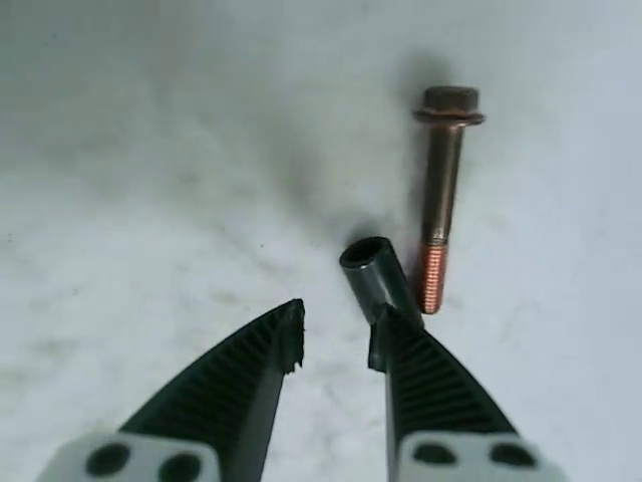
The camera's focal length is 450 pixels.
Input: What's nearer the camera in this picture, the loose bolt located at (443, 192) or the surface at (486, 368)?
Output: The loose bolt located at (443, 192) is nearer.
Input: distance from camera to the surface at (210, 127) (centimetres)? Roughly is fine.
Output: 13 centimetres, roughly.
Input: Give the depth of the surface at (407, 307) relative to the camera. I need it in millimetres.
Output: Maybe 155 millimetres.
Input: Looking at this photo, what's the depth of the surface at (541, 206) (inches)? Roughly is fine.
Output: 7 inches, roughly.
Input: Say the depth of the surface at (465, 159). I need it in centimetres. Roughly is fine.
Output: 15 centimetres from the camera.
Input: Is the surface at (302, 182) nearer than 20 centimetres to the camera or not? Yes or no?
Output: yes
